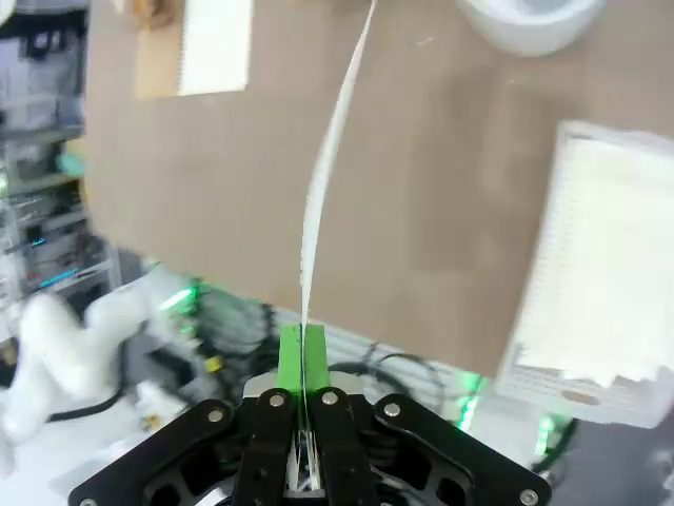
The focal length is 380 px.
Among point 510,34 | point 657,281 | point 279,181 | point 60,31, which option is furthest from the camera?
point 60,31

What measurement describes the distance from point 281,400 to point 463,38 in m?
0.391

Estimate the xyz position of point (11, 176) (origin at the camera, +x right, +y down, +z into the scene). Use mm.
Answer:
(-1792, -473, 1510)

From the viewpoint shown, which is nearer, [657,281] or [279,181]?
[657,281]

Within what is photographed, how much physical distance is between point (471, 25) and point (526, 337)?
1.121 ft

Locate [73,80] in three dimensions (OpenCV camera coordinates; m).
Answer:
(-1.404, -0.967, 1.523)

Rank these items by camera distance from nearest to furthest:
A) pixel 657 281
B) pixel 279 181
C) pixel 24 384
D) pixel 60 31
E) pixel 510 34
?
pixel 510 34, pixel 657 281, pixel 279 181, pixel 24 384, pixel 60 31

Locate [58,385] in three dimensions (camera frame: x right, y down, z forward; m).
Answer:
(-0.572, 0.251, 0.610)

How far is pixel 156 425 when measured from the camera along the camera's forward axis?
1100 millimetres

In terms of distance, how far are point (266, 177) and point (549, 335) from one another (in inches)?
16.14

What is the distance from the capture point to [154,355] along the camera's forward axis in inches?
39.86

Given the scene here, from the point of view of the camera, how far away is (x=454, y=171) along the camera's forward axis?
397 mm

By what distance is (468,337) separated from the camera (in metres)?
0.453

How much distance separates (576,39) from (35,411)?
1.081 metres

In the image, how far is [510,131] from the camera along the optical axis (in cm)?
35.4

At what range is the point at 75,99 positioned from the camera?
2047 millimetres

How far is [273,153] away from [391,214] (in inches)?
7.13

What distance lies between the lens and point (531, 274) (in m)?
0.391

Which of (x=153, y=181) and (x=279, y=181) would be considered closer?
(x=279, y=181)

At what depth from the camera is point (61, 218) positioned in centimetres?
204.6

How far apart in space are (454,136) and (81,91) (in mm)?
2078

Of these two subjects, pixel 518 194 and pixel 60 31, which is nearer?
pixel 518 194

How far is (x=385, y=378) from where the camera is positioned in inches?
27.81
